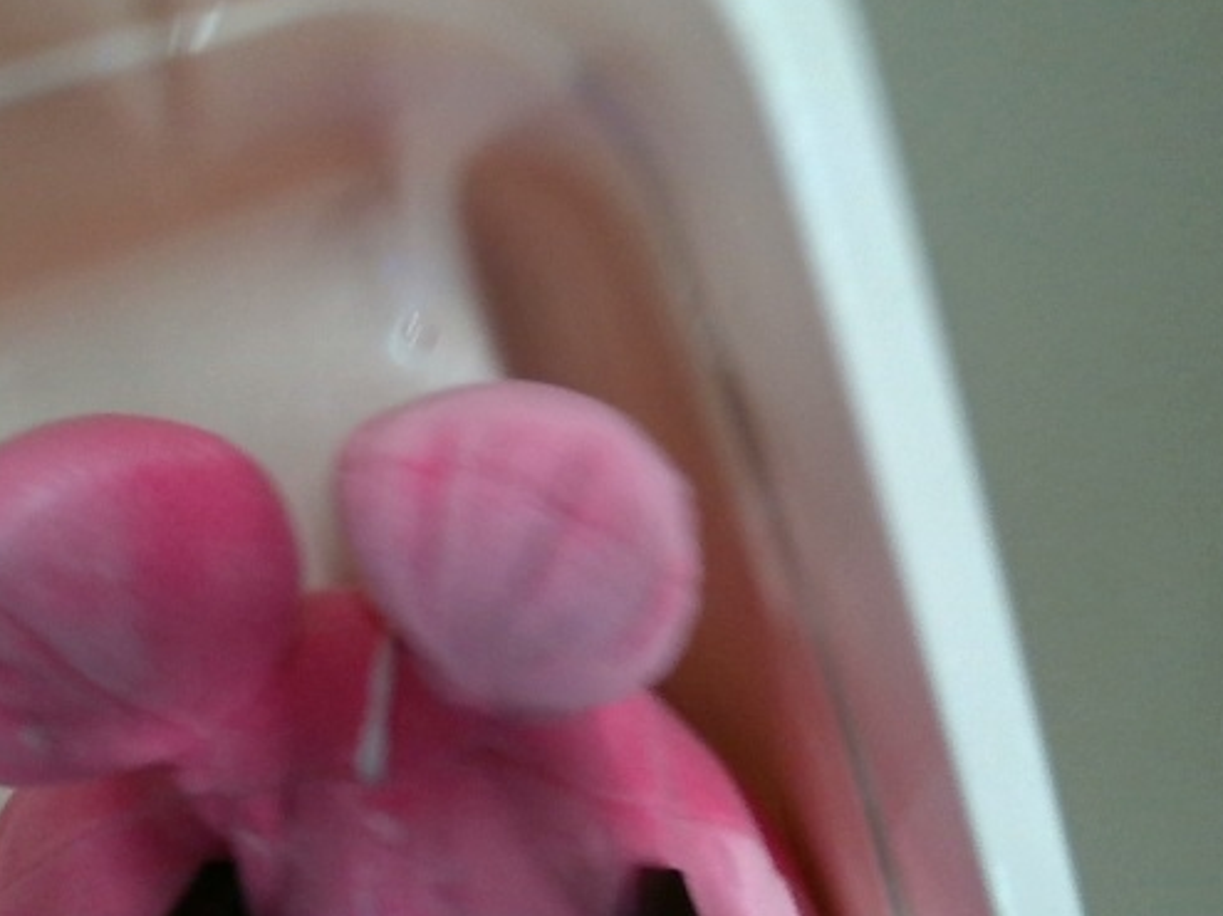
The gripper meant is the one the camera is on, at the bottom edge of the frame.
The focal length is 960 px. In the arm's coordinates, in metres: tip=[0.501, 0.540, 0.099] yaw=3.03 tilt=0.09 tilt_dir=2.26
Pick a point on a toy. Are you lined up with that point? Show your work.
Toy: pixel (434, 766)
Where the gripper would land: (450, 914)
Error right in the image ≈ -0.001 m
Error up in the image ≈ 0.029 m
Image right, in the arm's axes = (cos(yaw), sin(yaw)) = (cos(3.03), sin(3.03)) = (-0.994, 0.111)
Image up, in the arm's axes = (-sin(yaw), cos(yaw)) = (-0.111, -0.994)
Move = error right × image right + error up × image up = -0.001 × (-0.994, 0.111) + 0.029 × (-0.111, -0.994) = (-0.002, -0.029) m
Goal = tip + move = (0.501, 0.540) + (-0.002, -0.029) = (0.499, 0.511) m
Distance to move = √((-0.002)² + (-0.029)²) = 0.029 m
Lined up (within 0.02 m)? 0.029 ≥ 0.02, so no
